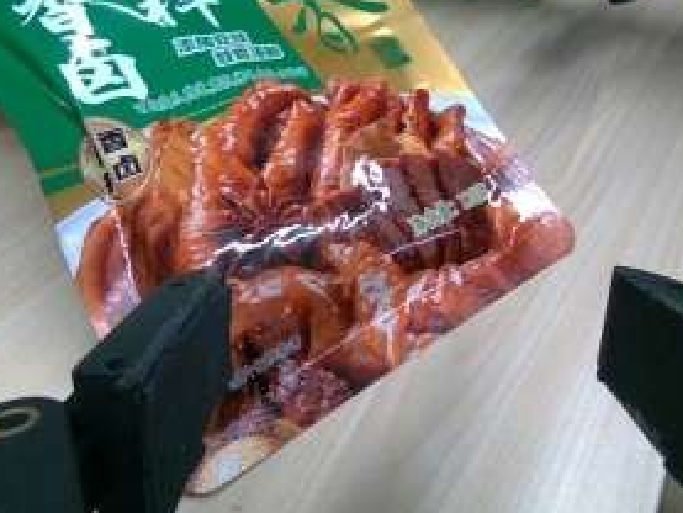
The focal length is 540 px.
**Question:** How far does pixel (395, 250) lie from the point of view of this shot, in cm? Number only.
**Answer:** 17.2

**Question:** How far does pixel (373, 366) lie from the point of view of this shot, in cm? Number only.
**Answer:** 16.2

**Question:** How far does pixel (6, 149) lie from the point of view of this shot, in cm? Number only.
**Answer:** 20.7

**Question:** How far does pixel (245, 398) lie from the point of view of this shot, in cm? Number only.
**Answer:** 15.0

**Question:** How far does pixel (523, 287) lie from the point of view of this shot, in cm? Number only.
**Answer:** 18.6

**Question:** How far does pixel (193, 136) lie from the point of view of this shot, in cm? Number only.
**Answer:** 16.1

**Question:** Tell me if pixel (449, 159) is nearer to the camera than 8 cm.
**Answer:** No

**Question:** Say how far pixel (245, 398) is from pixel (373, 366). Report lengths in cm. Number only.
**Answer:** 3.9

